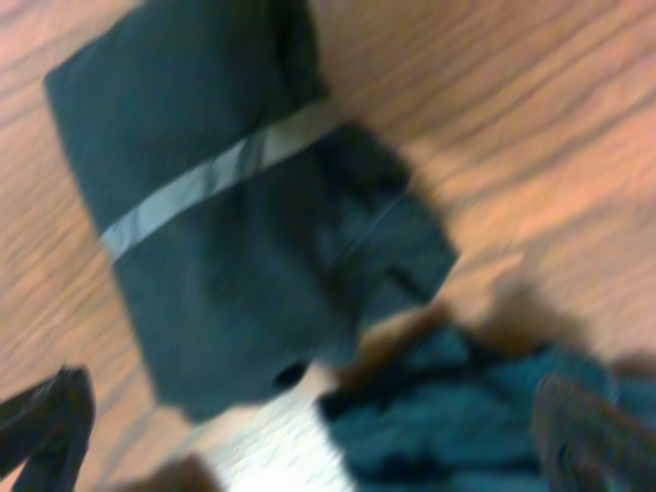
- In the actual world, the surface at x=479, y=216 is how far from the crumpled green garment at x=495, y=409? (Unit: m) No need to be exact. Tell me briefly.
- Close to 0.08 m.
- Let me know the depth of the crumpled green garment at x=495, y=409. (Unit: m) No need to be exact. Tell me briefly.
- 0.18 m from the camera.
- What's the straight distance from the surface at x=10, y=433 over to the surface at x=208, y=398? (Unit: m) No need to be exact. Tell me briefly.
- Somewhere around 0.12 m.
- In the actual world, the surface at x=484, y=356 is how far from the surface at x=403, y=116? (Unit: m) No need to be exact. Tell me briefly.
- Best guess: 0.11 m.
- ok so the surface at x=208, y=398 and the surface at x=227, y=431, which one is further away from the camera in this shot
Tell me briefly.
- Looks like the surface at x=227, y=431.
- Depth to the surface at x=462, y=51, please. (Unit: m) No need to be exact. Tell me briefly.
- 0.20 m from the camera.
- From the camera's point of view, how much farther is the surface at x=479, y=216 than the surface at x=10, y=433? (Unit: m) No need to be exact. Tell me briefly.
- The surface at x=479, y=216 is farther by 0.13 m.
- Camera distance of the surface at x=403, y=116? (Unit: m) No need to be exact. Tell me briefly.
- That's 0.20 m.
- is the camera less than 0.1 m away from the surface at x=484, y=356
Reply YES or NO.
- NO
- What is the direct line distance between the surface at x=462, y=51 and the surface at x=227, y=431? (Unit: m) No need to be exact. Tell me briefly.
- Just about 0.21 m.
